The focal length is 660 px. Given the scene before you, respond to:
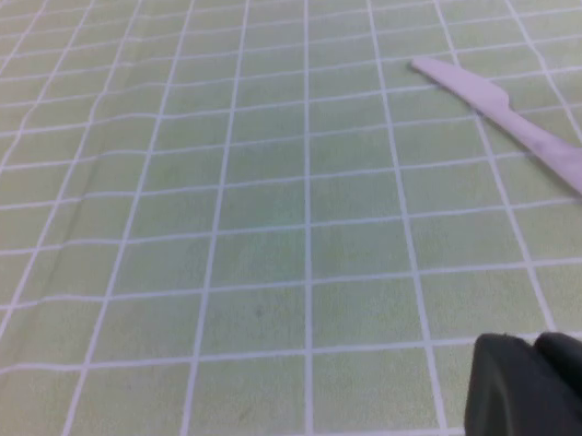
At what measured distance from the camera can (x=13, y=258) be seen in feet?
1.34

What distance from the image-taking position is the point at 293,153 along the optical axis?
0.46 meters

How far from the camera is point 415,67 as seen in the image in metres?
0.53

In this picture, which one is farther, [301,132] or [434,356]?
[301,132]

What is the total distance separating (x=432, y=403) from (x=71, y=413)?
16.8cm

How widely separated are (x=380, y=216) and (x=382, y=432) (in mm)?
145

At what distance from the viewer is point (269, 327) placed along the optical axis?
33.9 centimetres

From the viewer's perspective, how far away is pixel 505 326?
1.057 feet

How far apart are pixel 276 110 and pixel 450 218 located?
177mm

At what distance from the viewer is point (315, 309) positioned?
34.5 centimetres

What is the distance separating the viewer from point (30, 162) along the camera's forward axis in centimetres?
49.4

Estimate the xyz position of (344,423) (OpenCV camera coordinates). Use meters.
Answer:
(0.023, 0.091, 0.291)

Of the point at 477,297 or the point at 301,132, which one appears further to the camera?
the point at 301,132

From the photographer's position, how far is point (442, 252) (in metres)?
0.36

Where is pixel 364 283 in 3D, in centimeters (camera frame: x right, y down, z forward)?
(3.9, 3.5, 35.5)

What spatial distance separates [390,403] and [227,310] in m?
0.10
